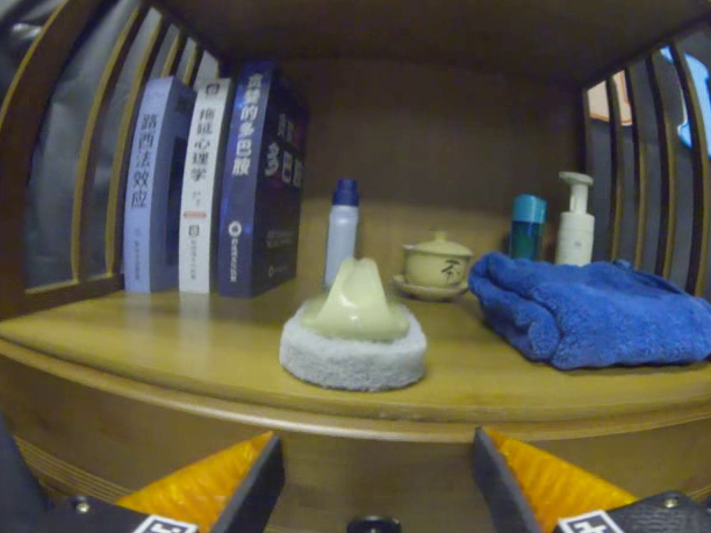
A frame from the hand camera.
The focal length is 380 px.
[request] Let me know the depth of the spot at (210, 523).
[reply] 7.2 centimeters
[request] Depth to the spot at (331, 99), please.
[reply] 49.0 centimeters
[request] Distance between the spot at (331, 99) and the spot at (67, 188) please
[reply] 46.0 centimeters
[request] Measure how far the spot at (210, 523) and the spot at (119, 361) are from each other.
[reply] 12.7 centimeters
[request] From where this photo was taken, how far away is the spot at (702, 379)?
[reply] 16.8 centimeters
